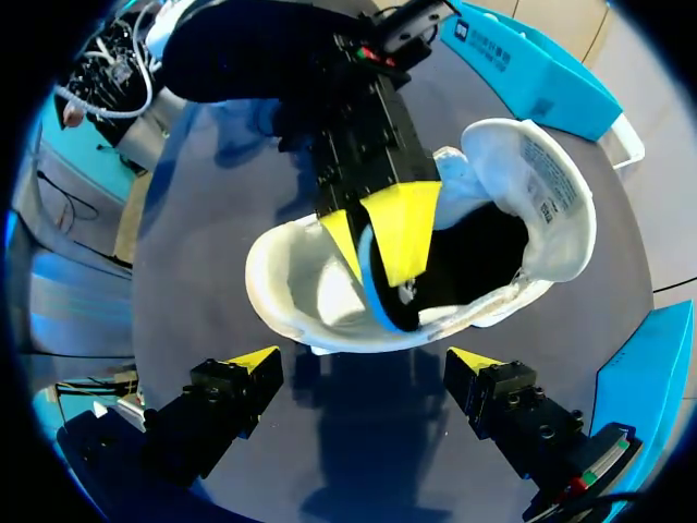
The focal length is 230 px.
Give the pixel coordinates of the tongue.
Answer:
(545, 196)

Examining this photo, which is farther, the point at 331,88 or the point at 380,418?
the point at 380,418

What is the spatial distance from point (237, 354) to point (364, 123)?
221 mm

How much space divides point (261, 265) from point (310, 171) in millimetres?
182

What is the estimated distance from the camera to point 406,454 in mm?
164

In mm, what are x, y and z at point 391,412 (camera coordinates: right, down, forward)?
(25, 130, 176)

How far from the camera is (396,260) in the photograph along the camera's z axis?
0.277ft

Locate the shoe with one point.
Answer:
(295, 295)

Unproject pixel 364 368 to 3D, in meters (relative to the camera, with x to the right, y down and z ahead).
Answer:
(0.000, 0.088, 0.187)

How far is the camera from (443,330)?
102mm

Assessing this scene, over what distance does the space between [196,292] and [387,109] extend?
0.254 metres

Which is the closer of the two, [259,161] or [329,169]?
[329,169]

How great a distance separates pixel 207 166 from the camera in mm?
248

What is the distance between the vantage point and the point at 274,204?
226 mm

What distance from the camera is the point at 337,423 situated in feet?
0.574

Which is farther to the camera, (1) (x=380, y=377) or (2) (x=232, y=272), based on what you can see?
(2) (x=232, y=272)

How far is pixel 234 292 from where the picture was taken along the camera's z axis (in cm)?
20.5

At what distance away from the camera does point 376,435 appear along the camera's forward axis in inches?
6.74

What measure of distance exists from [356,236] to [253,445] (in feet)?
0.789

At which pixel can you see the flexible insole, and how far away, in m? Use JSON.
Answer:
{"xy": [376, 295], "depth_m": 0.095}
